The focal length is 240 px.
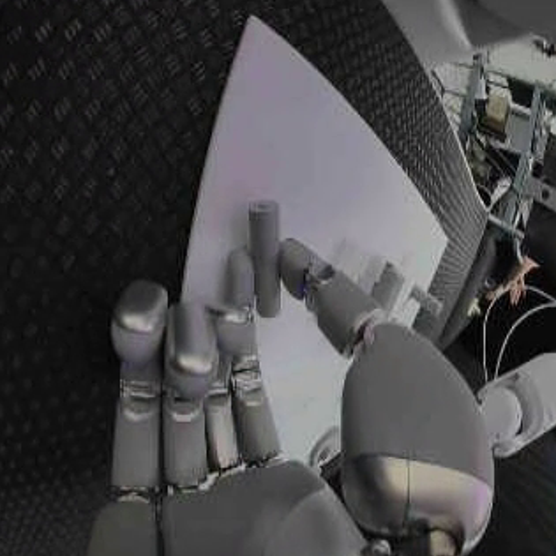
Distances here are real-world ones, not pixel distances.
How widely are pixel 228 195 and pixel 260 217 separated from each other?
1.9 centimetres

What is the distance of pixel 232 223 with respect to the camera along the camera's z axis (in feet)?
0.39

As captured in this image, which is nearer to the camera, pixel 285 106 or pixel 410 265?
pixel 285 106

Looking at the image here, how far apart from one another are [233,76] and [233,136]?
2.2cm

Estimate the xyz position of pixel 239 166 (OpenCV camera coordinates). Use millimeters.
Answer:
(-19, -43, 111)

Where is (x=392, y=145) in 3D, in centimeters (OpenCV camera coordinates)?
(9.1, -8.9, 17.2)

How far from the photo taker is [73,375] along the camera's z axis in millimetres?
91

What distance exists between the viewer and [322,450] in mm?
306

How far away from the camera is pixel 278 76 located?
10.4 centimetres

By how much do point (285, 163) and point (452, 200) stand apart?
31.4cm

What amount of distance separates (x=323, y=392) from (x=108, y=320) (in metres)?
0.22

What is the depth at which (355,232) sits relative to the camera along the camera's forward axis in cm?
17.9

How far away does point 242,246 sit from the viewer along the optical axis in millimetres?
127

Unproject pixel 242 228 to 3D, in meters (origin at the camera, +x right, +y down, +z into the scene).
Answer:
(-0.018, -0.021, 0.124)

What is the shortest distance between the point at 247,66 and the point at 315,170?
6.2cm

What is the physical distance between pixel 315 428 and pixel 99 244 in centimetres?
28.3

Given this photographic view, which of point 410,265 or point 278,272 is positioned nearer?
point 278,272

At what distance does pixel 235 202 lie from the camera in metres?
0.12

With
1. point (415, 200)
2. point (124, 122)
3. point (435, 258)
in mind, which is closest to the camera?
point (124, 122)

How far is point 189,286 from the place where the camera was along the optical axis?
0.382 ft

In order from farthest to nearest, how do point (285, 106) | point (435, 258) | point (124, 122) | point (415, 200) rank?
point (435, 258) > point (415, 200) > point (285, 106) > point (124, 122)

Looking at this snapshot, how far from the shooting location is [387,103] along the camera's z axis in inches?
5.99
